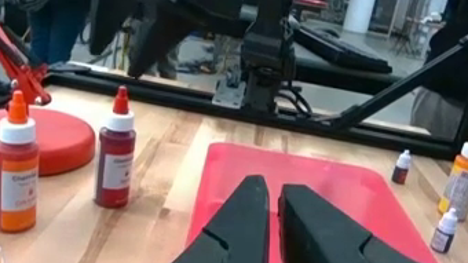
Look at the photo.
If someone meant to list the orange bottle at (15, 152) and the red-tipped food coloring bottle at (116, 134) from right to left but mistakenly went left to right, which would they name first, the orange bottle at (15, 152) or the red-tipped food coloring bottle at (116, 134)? the orange bottle
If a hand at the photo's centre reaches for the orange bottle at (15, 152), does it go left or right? left
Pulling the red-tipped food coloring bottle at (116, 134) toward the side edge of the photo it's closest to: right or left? left
